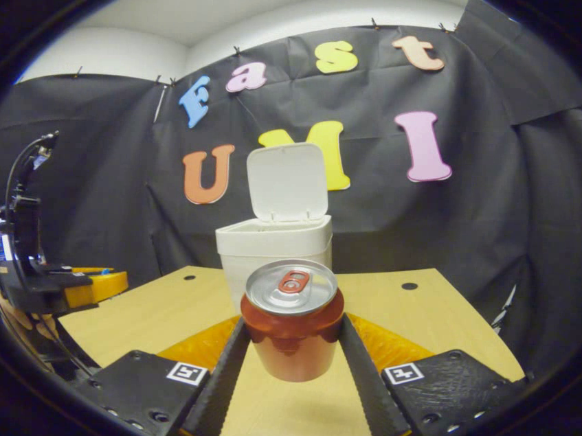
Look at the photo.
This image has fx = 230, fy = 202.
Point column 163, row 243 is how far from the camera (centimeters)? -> 105.9 cm
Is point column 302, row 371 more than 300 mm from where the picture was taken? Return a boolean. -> False
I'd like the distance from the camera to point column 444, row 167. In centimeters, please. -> 60.0 cm
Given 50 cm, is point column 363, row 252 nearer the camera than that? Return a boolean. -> False
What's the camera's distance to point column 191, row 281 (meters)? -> 0.788 m
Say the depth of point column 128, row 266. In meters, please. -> 0.879 m
